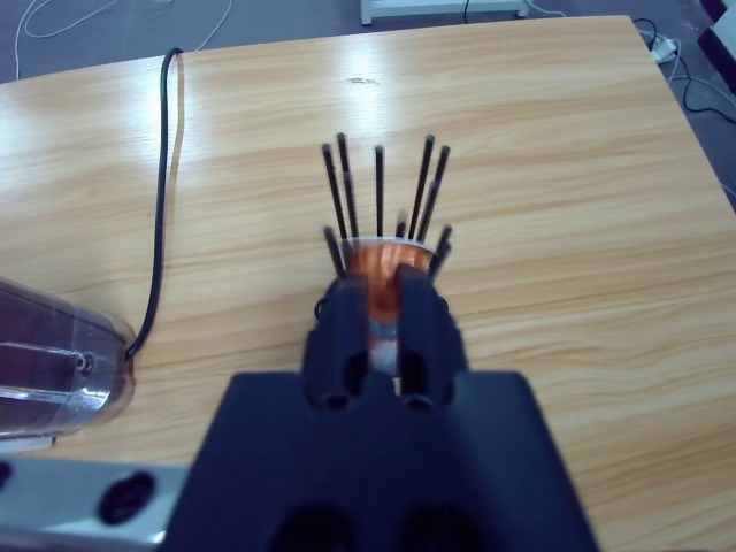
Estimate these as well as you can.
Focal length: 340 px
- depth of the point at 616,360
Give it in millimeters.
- 307 mm
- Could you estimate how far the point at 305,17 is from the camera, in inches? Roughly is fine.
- 58 in
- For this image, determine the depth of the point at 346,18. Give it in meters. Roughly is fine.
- 1.48 m
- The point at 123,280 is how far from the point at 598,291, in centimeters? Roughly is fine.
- 45 cm
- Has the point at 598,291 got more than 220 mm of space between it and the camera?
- yep
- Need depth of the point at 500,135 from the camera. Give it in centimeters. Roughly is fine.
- 38 cm
